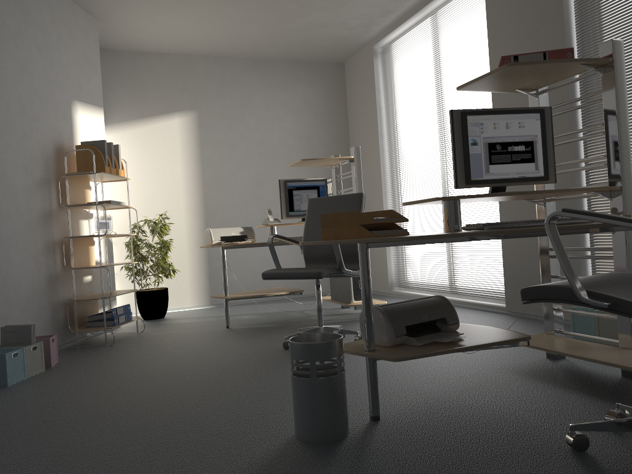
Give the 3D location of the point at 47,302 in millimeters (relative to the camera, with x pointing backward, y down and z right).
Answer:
(-4208, 505, -2066)

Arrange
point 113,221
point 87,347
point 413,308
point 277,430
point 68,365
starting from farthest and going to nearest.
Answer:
point 113,221 → point 87,347 → point 68,365 → point 413,308 → point 277,430

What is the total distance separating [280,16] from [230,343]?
336 cm

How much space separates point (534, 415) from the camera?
2136 millimetres

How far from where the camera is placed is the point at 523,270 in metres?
4.34

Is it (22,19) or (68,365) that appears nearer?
(68,365)

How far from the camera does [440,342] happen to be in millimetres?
2256

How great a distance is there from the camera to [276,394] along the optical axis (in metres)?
2.65

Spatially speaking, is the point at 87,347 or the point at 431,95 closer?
the point at 87,347

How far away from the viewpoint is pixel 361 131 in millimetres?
6834

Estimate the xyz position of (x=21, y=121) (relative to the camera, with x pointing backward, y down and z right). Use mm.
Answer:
(-4038, -849, -2174)

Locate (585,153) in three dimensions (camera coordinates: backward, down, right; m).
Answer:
(-3.80, -0.58, 1.87)

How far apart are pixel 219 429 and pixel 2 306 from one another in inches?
90.6

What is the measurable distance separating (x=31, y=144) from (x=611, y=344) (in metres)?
4.21

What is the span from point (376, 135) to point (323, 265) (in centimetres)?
290

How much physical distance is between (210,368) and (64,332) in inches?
70.4

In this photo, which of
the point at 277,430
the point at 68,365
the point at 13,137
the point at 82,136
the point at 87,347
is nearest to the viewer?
the point at 277,430

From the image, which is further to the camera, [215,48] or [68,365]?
[215,48]

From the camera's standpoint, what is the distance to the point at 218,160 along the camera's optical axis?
21.4 ft

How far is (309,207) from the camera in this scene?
4173mm

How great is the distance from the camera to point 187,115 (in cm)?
642

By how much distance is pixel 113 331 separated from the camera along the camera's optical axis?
5049 millimetres

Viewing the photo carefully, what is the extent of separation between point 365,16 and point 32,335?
4.33 metres
